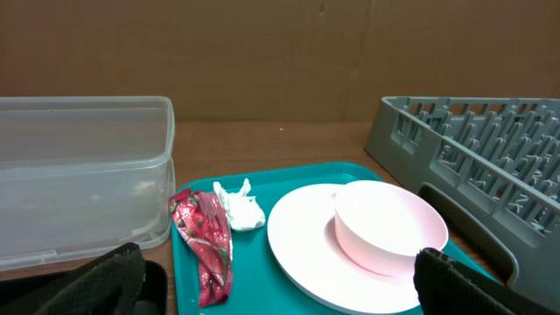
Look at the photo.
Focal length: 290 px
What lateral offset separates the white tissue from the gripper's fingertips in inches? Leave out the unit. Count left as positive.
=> 1.7
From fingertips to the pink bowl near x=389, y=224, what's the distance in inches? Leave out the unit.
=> 11.9
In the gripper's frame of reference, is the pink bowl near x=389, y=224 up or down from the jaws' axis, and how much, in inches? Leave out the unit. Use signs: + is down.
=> 6.4
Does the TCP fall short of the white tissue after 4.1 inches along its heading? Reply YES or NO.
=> YES
